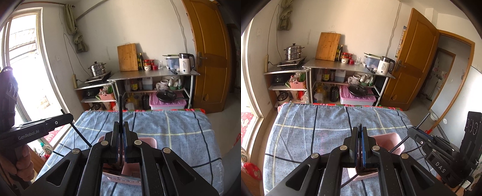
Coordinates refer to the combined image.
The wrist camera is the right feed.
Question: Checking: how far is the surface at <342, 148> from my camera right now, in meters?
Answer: Roughly 0.077m.

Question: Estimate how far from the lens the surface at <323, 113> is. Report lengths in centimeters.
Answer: That's 43.1cm.

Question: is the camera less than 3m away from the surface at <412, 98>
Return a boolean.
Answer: true

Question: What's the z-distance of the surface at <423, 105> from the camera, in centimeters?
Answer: Maybe 250.8cm.

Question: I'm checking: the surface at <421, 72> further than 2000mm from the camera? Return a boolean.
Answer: false

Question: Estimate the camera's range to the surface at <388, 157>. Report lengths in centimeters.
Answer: Estimated at 6.6cm.

